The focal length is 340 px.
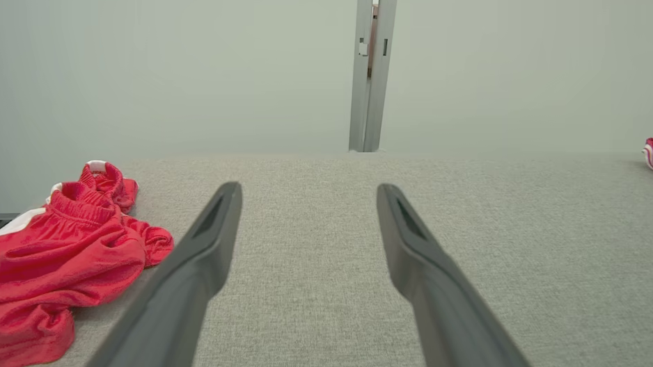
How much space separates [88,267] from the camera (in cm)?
22.8

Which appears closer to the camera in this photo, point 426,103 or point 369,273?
point 369,273

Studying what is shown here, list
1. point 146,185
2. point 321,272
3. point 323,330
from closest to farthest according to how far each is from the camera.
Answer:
point 323,330
point 321,272
point 146,185

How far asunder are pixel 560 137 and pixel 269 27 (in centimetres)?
78.0

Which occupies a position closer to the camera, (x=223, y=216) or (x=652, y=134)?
(x=223, y=216)

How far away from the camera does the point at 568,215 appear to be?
1.239ft

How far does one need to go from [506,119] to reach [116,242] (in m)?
0.888

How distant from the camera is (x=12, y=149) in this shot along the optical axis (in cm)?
77.5

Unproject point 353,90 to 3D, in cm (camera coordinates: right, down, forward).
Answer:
(6.3, -22.0, 79.4)

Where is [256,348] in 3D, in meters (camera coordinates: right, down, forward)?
(-0.048, 0.114, 0.231)

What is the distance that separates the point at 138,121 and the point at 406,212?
847 mm

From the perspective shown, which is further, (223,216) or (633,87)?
(633,87)

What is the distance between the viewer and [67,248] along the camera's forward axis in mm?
235

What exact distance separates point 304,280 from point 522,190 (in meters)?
0.301

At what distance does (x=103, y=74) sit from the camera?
0.716 meters

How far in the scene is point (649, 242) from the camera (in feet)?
1.133

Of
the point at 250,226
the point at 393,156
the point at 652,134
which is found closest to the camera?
the point at 250,226

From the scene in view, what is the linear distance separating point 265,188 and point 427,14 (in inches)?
22.39

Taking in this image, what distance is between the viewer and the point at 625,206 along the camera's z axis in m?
0.402

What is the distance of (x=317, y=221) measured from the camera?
0.351m

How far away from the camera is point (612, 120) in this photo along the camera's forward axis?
896 mm

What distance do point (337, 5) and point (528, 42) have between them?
1.449 feet

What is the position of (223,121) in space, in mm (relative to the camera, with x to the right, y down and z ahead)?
(-251, -151, 800)
